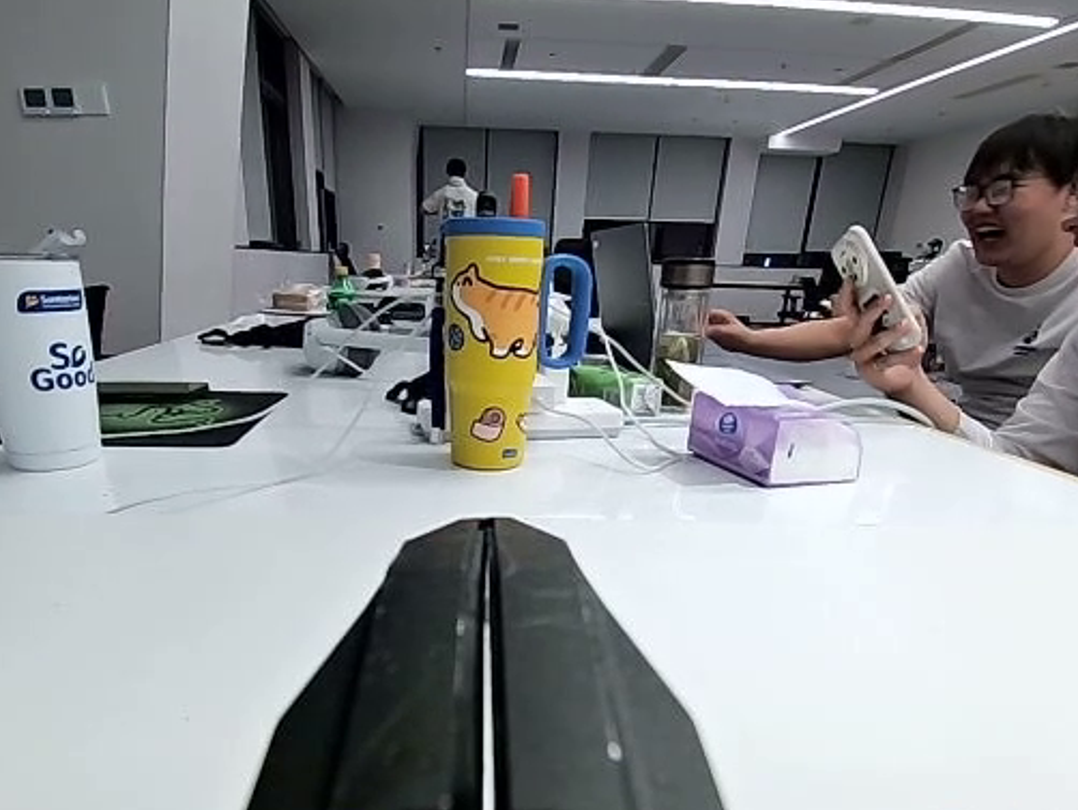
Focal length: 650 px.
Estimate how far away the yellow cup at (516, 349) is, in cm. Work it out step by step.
Physical size ≈ 20.0 cm
Edge pixels: (516, 220), (516, 465)
Size in the image = 465 - 220 = 245 px
Depth = focal length · physical size / size in the image = 650 · 20.0 / 245 = 53.1 cm
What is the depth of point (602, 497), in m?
0.506
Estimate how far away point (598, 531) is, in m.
0.436
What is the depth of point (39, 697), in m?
0.254
